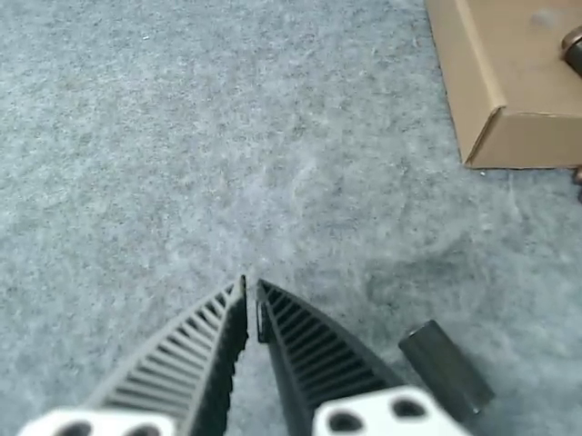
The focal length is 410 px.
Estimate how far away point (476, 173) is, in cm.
19.6
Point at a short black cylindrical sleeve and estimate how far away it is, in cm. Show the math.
Position in the image: (446, 369)
Opposite edges: (428, 386), (465, 357)
Size in pixels = √((465 - 428)² + (386 - 357)²) = 47 px
True size ≈ 1.8 cm
Distance = focal length × true size / size in pixels = 410 × 1.8 / 47 = 15.7 cm
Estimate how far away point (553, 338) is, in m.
0.162
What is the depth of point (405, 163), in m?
0.201
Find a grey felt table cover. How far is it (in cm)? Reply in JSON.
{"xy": [182, 136], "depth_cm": 21.8}
